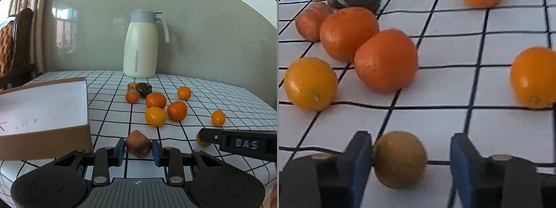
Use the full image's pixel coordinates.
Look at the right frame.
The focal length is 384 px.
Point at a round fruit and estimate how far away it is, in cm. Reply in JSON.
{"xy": [399, 159], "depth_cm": 16.2}
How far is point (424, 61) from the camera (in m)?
0.258
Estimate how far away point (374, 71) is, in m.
0.223
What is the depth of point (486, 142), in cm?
18.6
